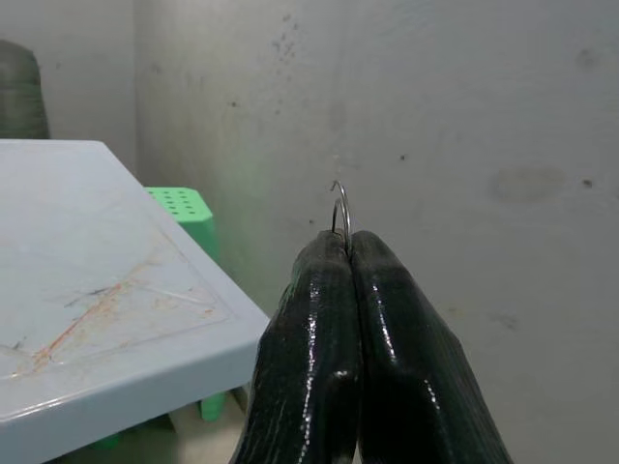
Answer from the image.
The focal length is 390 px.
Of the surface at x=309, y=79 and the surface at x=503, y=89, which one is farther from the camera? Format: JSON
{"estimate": "surface at x=309, y=79"}
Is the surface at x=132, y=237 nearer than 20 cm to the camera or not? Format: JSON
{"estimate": false}
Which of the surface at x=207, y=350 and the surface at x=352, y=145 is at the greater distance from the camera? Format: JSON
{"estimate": "surface at x=352, y=145"}
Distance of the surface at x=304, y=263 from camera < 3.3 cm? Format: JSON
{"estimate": false}
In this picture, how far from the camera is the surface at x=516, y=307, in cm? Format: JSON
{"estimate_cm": 45.7}
